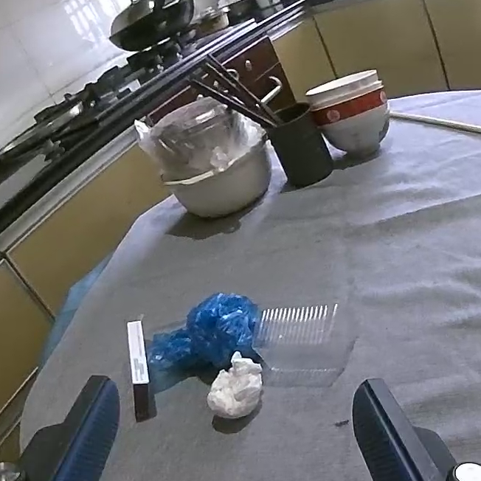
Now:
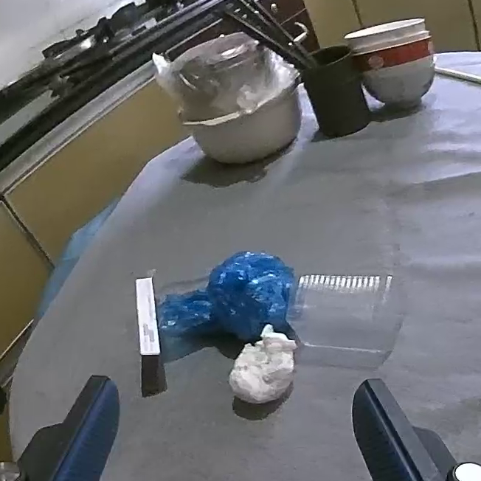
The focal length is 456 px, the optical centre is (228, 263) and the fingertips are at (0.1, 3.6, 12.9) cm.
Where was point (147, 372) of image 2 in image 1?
[139, 400]
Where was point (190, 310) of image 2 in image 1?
[174, 346]
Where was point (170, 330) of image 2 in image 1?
[158, 365]
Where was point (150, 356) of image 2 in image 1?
[141, 385]
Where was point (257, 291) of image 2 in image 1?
[226, 325]
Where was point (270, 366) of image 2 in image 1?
[240, 386]
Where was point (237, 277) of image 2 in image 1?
[210, 315]
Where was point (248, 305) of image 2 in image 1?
[219, 337]
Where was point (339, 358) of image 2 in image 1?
[301, 378]
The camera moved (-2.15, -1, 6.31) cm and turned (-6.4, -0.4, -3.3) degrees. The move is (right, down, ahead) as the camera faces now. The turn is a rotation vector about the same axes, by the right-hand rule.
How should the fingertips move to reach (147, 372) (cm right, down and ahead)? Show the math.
Same point in image 1: (139, 400)
Lens distortion: too large to triangulate
Depth: about 35.6 cm
Right of the camera: about -6.5 cm
Down from the camera: about 8.7 cm
From the fingertips = (right, down, depth) - fingertips = (-6.5, 8.7, 35.6) - (0.1, 3.6, 12.9) = (-6.6, 5.1, 22.7) cm
Between the fingers? no
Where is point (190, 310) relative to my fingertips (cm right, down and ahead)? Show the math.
Same point in image 1: (174, 346)
Lens distortion: too large to triangulate
Depth: about 37.7 cm
Right of the camera = (x - centre x) * depth / focal length = (190 - 228) * 37.7 / 456 = -3.1 cm
Down from the camera = (y - centre y) * depth / focal length = (310 - 263) * 37.7 / 456 = 3.9 cm
From the fingertips = (right, down, depth) - fingertips = (-3.1, 3.9, 37.7) - (0.1, 3.6, 12.9) = (-3.2, 0.3, 24.8) cm
Between the fingers? no
